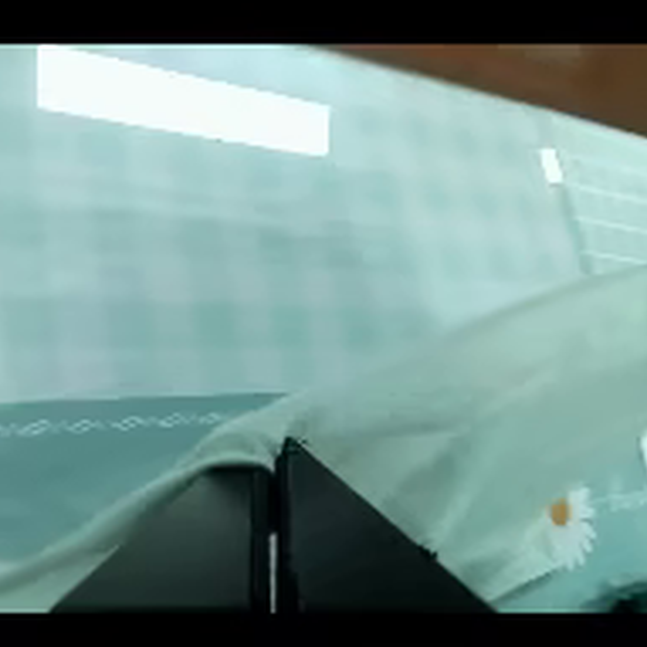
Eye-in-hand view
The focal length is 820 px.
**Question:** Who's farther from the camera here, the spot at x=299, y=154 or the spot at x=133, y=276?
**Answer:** The spot at x=299, y=154.

